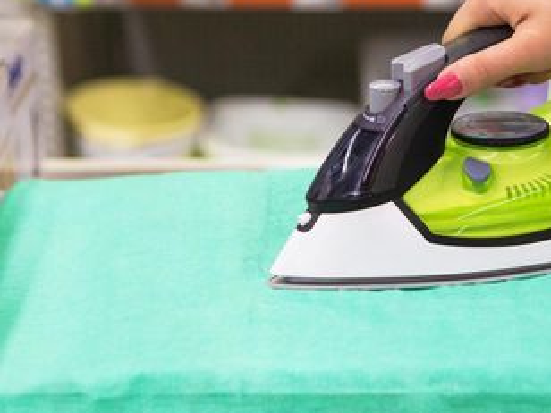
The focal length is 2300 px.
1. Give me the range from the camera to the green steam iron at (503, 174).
152 cm.
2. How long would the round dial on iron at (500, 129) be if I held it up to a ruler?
7 cm.
